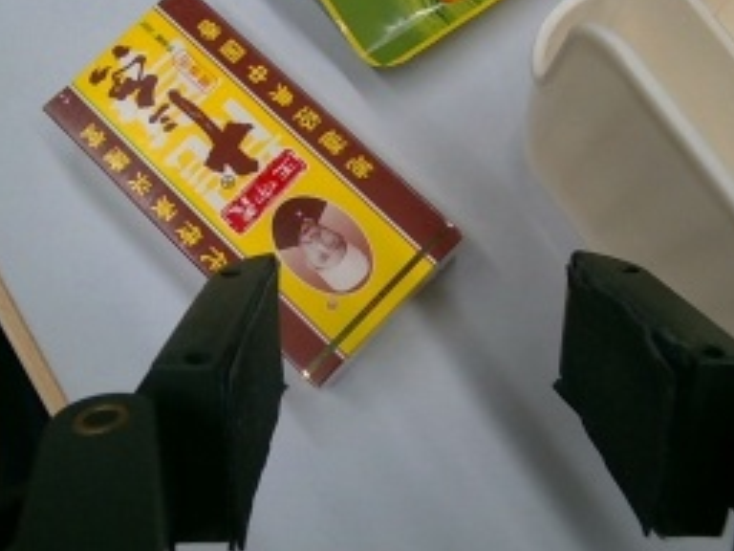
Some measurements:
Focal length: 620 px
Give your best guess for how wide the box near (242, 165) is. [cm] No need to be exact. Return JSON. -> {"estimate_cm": 6}
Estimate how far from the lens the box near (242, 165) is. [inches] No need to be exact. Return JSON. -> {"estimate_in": 7}
